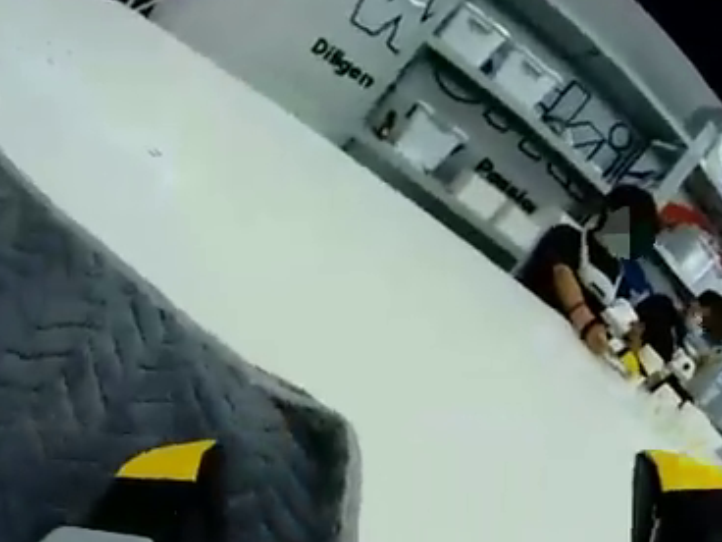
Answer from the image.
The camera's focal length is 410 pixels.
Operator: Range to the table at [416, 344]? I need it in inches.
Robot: 15 in.
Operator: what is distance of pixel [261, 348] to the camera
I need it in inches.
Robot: 10 in.
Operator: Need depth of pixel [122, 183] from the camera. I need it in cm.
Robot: 28 cm.
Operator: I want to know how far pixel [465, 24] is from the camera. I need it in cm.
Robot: 167 cm.
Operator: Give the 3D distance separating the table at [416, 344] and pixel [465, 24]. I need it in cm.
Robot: 185 cm.
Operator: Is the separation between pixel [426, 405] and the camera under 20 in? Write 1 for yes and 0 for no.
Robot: 1
